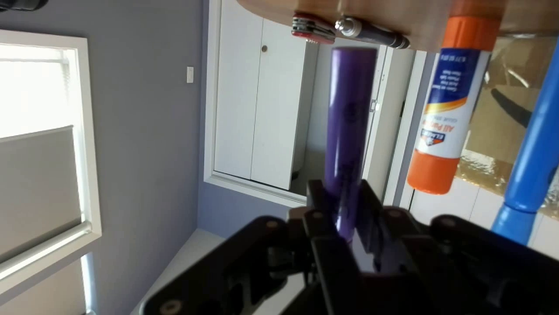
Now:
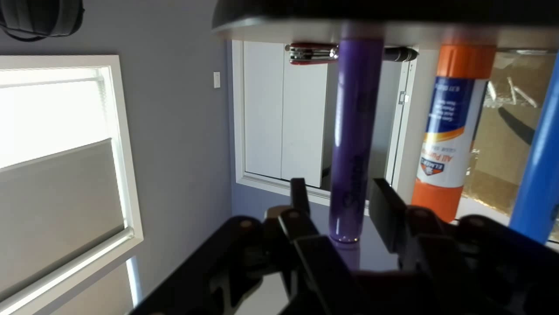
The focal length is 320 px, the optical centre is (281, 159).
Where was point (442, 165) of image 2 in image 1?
[443, 135]
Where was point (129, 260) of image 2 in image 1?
[84, 257]
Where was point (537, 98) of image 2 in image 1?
[529, 78]
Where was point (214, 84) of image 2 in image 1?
[187, 79]
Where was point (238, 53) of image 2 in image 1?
[214, 50]
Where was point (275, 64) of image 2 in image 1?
[250, 63]
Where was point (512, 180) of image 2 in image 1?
[502, 158]
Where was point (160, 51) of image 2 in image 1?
[132, 39]
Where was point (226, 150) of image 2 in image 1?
[196, 147]
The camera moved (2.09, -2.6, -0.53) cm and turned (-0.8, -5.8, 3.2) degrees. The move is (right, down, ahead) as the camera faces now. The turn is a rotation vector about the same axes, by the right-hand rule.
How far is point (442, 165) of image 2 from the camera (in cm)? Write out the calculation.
Match in image 1: (443, 135)
Lens distortion: small
Without the rotation = (443, 135) rotated by (0.8, 5.8, -3.2) degrees = (484, 118)
Disparity in y = 118 - 165 = -47 px
Pixels from centre = 118 - 159 = -41 px
Depth = (focal length * move down - pixels from centre * move ahead) / disparity = (320 * (-2.6) - (-41) * (-0.53)) / (-47) = (-832 - 21.73) / (-47) = -853.73 / (-47) = 18.2 cm
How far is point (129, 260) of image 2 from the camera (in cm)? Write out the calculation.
Match in image 1: (84, 257)
Lens distortion: small
Without the rotation = (84, 257) rotated by (0.8, 5.8, -3.2) degrees = (132, 256)
Disparity in y = 256 - 260 = -4 px, too small to triangulate
Depth by eye: about 189.1 cm
